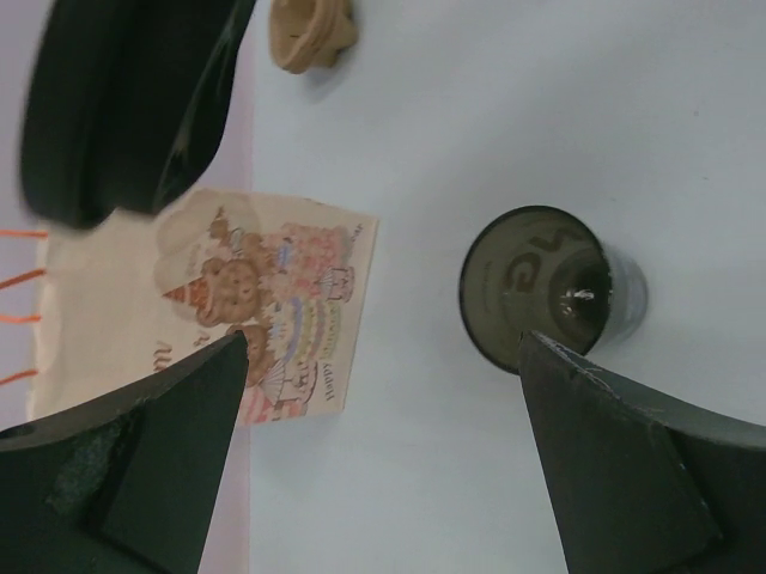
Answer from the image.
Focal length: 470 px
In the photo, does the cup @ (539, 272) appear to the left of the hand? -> Nope
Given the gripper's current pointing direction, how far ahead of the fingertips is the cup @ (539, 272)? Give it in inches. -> 5
